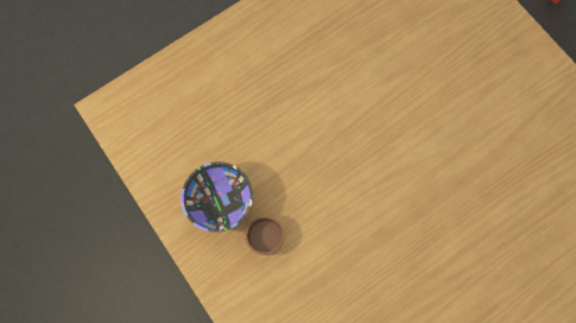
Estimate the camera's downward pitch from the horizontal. Approx. 73 deg
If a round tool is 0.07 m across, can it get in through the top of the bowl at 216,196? Yes
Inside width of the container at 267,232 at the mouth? Approx. 0.07 m
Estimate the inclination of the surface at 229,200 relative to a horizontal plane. Approx. 0 deg
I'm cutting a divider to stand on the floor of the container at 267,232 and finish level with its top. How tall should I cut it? Approx. 0.03 m
